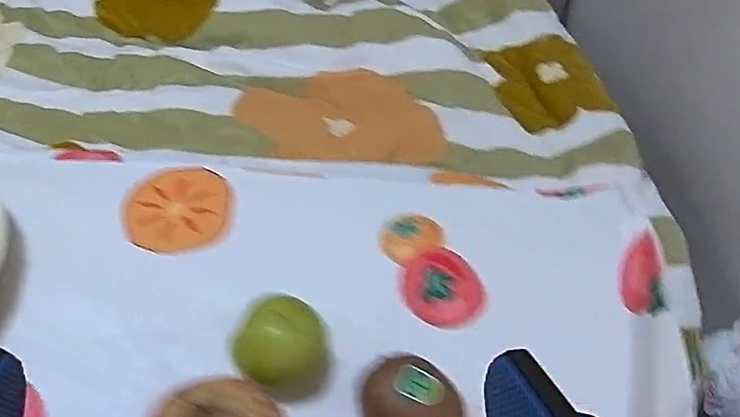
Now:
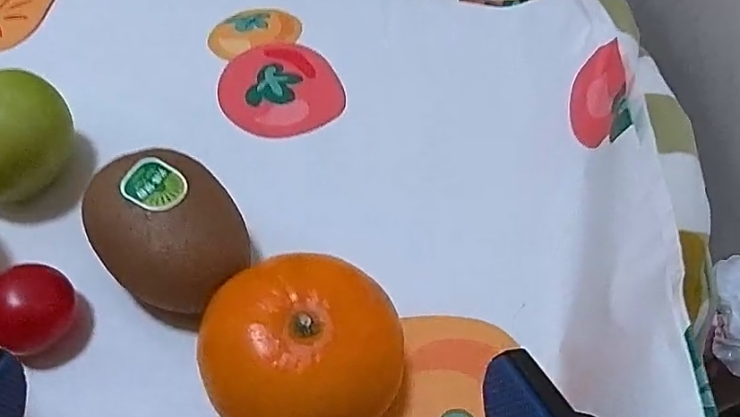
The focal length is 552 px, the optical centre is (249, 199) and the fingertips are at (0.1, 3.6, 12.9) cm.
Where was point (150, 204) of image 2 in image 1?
[425, 401]
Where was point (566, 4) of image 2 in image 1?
[614, 200]
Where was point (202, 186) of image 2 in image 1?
[444, 383]
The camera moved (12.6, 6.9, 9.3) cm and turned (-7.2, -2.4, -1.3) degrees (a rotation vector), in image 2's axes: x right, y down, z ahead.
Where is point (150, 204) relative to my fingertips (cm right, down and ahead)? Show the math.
Match in image 1: (425, 401)
Lens distortion: too large to triangulate
Depth: about 16.9 cm
Right of the camera = (x - centre x) * depth / focal length = (150 - 249) * 16.9 / 552 = -3.0 cm
Down from the camera = (y - centre y) * depth / focal length = (204 - 199) * 16.9 / 552 = 0.2 cm
Offset = (right, down, depth) - fingertips = (-3.0, 0.2, 16.9) - (0.1, 3.6, 12.9) = (-3.1, -3.4, 4.0) cm
Between the fingers? no
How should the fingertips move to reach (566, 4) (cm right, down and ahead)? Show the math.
Match in image 1: (614, 200)
Lens distortion: too large to triangulate
Depth: about 25.3 cm
Right of the camera: about 17.4 cm
Down from the camera: about -10.7 cm
Offset = (right, down, depth) - fingertips = (17.4, -10.7, 25.3) - (0.1, 3.6, 12.9) = (17.3, -14.3, 12.4) cm
Between the fingers? no
